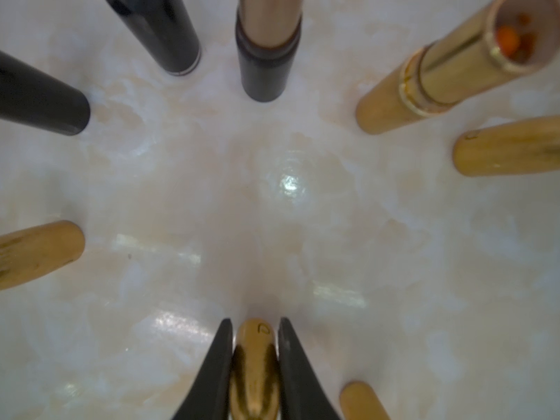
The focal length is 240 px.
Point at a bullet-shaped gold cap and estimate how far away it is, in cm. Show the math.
Pixel: (255, 360)
Endpoints: (232, 369), (278, 369)
Apparent size = 278 - 232 = 46 px
Actual size ≈ 1.5 cm
Depth = focal length * actual size / apparent size = 240 * 1.5 / 46 = 7.8 cm
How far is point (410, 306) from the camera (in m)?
0.111
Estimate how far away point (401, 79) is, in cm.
7.2
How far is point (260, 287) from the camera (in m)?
0.110
